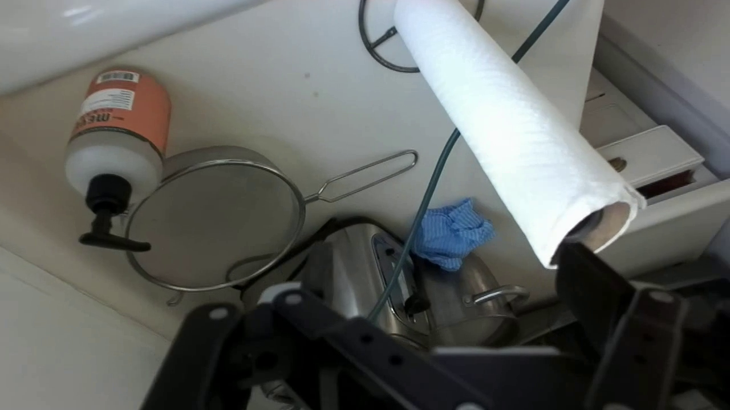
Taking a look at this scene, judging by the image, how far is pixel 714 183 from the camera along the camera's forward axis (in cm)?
88.8

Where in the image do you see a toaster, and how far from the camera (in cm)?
(353, 262), 55.8 cm

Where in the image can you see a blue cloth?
(453, 234)

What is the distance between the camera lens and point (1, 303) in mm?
377

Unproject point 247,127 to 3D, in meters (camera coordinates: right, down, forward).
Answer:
(-0.128, -0.086, 0.447)

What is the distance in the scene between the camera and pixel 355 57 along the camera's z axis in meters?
0.419

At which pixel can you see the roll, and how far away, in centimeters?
(490, 109), 25.7 centimeters

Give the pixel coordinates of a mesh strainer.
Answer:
(216,222)

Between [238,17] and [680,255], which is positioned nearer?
[238,17]

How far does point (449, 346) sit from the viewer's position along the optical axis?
679 millimetres

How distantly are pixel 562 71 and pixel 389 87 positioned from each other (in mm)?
216

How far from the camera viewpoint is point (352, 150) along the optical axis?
20.02 inches

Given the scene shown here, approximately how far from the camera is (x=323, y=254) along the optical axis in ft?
0.472

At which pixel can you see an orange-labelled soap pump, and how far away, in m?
(120, 122), 0.312 m

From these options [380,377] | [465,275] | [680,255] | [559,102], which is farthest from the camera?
[680,255]

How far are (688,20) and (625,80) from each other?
18.3 cm

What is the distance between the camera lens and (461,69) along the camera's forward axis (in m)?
0.288

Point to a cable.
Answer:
(437,176)

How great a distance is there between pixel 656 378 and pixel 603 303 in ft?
0.179

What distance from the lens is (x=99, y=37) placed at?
341mm

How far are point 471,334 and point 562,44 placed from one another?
44.1 centimetres

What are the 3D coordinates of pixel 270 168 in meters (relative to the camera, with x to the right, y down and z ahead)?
(-0.105, -0.042, 0.447)

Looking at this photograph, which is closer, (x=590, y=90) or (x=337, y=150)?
(x=337, y=150)
